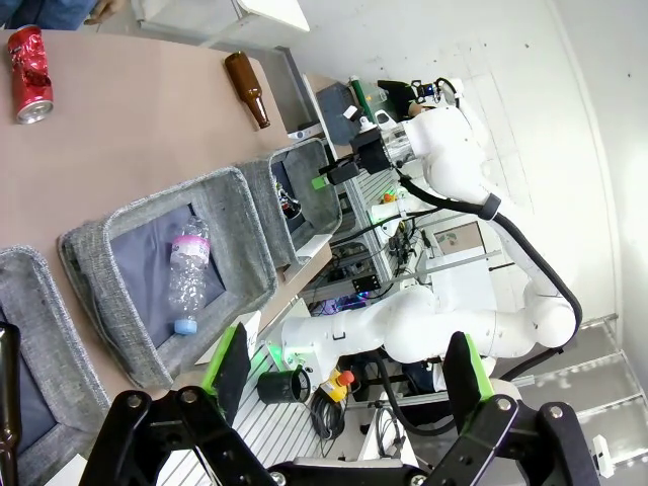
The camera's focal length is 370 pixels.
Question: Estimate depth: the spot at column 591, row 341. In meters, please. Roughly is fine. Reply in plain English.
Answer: 2.4 m or so.

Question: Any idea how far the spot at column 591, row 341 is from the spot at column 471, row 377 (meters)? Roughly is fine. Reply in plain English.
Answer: About 3.3 m, straight-line.

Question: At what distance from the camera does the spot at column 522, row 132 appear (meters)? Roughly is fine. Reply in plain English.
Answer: Roughly 2.3 m from the viewpoint.

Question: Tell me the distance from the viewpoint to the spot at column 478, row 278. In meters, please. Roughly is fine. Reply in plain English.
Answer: I'd estimate 1.5 m.

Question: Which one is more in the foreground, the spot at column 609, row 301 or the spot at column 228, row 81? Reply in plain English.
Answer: the spot at column 228, row 81

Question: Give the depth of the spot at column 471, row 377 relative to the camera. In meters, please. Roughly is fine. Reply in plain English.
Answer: It's about 0.1 m away.

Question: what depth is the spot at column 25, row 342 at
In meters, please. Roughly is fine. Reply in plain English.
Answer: About 0.3 m from the camera.

